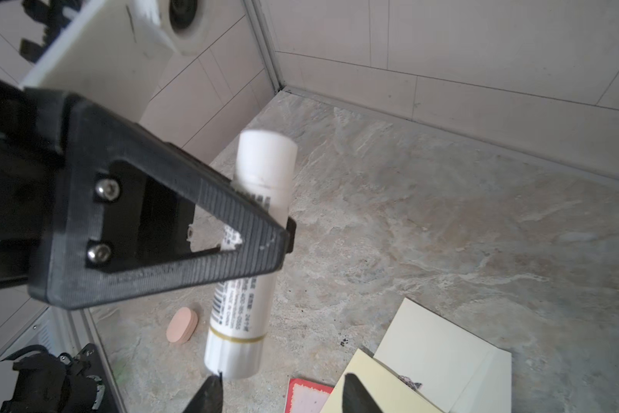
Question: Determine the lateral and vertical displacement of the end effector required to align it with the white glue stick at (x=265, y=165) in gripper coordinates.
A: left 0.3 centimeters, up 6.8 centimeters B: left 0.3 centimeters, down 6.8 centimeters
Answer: A

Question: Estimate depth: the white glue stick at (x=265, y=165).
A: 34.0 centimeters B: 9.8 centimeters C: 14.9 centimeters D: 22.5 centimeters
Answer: B

